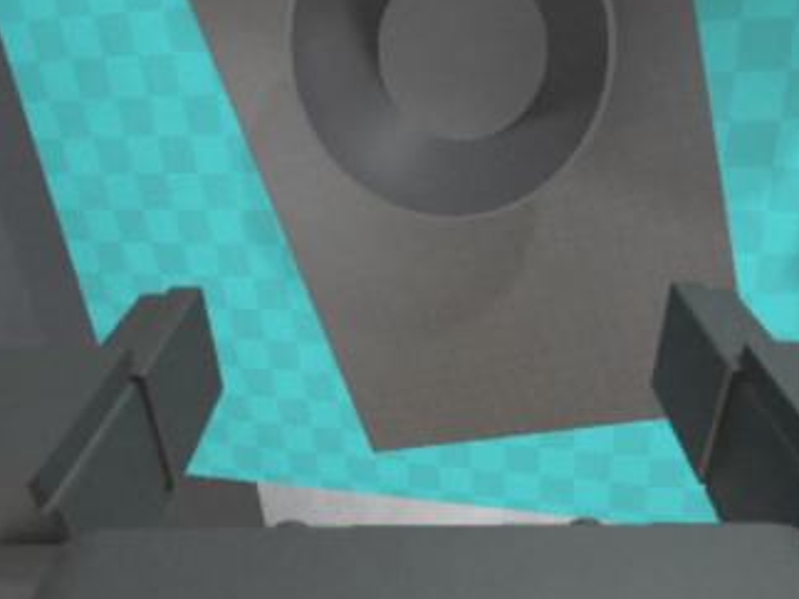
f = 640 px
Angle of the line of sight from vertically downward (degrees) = 30
